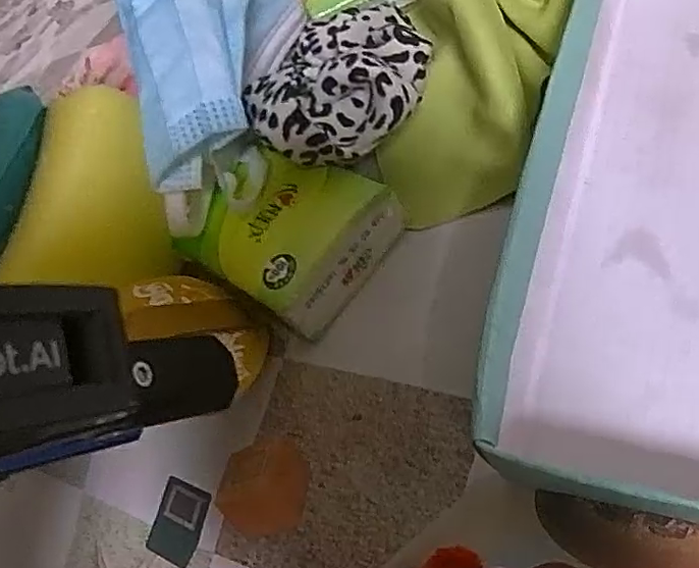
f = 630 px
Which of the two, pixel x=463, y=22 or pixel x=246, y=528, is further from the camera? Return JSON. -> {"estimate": "pixel x=463, y=22"}
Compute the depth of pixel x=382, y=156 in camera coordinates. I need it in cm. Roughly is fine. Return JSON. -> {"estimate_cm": 20}
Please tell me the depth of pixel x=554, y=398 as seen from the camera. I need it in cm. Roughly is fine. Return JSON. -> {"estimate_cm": 15}
